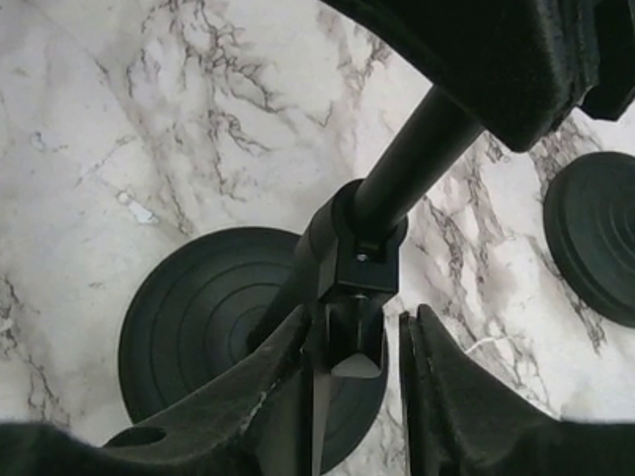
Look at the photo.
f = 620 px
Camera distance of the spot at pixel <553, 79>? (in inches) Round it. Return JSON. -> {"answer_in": 3}
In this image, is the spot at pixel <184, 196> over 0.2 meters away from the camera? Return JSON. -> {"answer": true}
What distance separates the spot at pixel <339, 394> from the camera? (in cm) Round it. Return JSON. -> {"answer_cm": 26}
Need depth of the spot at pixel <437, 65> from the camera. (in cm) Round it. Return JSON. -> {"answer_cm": 8}
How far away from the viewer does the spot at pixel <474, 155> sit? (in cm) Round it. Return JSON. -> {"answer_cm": 35}
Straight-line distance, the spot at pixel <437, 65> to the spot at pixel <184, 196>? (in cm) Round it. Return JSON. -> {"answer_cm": 23}
